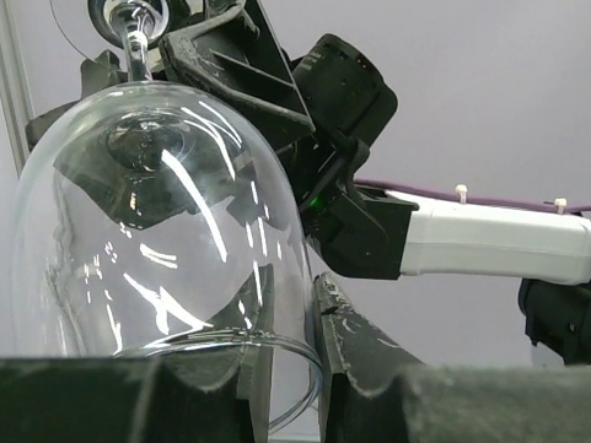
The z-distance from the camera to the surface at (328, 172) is 31.5 cm.
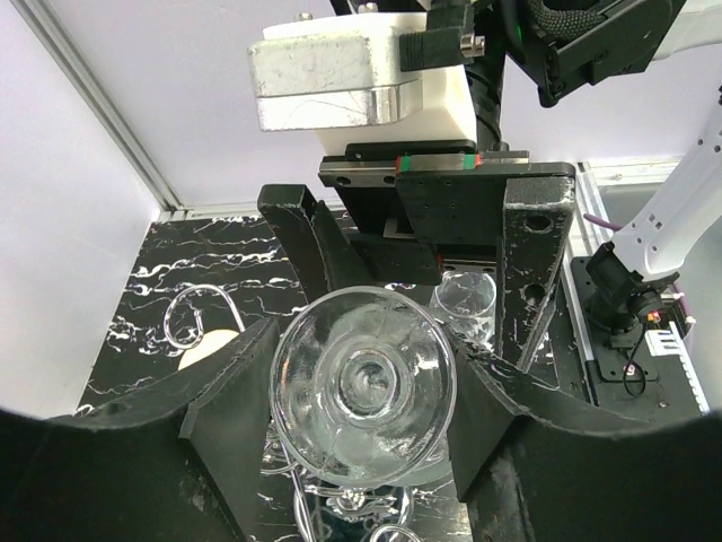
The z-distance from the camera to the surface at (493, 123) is 20.4 cm.
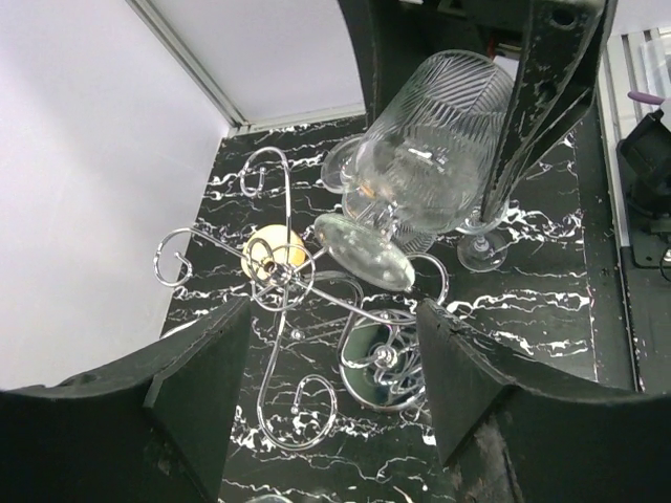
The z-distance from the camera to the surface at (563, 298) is 53.9 cm.
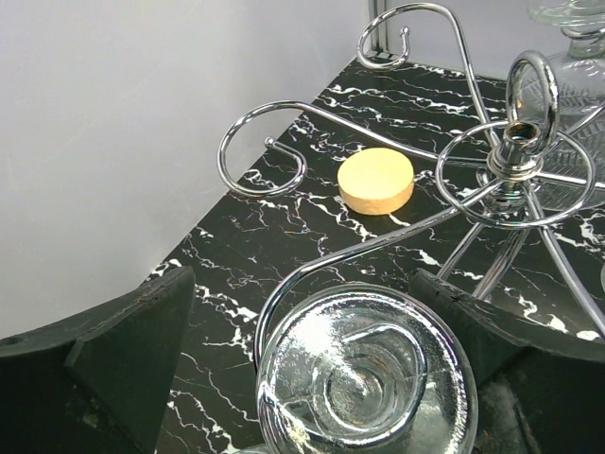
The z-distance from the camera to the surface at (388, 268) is 49.0 cm.
